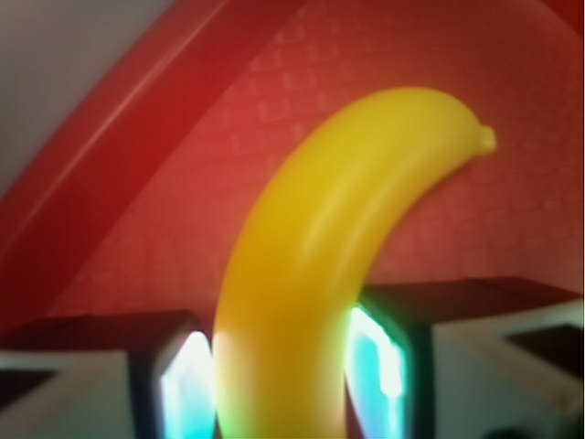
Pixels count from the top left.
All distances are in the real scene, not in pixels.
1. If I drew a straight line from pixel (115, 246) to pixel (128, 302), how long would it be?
roughly 1.4 cm
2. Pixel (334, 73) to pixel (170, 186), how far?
roughly 5.3 cm
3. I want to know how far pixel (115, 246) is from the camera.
roughly 7.4 cm
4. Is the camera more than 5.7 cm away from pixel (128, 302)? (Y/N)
Y
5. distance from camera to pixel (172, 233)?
roughly 7.4 cm
